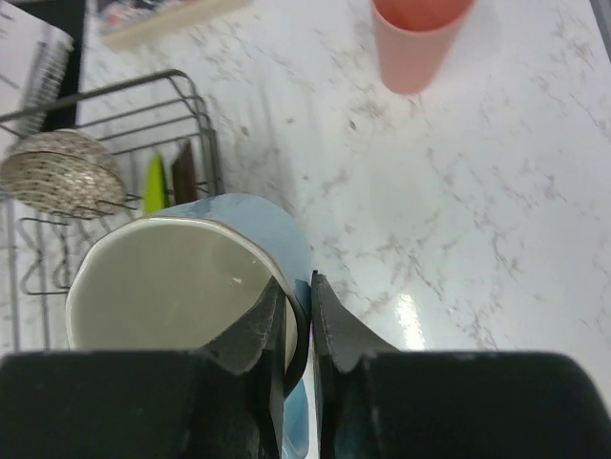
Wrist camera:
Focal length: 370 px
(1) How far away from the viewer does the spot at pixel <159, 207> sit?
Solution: 12.0 in
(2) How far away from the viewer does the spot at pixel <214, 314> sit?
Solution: 7.6 in
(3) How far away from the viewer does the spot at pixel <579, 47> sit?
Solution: 15.7 in
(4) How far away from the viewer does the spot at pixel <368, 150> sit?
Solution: 16.6 in
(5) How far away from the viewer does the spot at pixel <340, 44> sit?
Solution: 17.5 in
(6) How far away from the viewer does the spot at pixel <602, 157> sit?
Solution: 15.0 in
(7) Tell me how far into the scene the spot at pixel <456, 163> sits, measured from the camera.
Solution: 15.9 in
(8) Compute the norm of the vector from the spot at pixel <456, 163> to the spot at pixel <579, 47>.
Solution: 7.1 in
